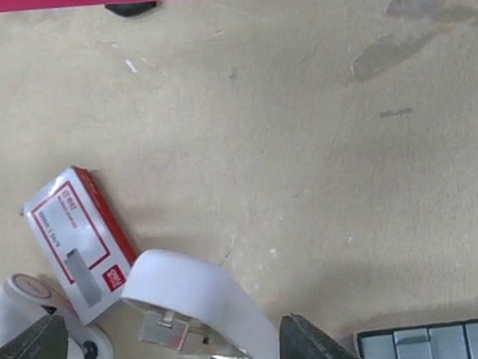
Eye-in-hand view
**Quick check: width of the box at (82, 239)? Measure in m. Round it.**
Approximately 0.04 meters.

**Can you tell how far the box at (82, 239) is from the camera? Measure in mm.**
Approximately 275 millimeters.

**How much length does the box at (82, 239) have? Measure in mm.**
Approximately 67 millimeters.

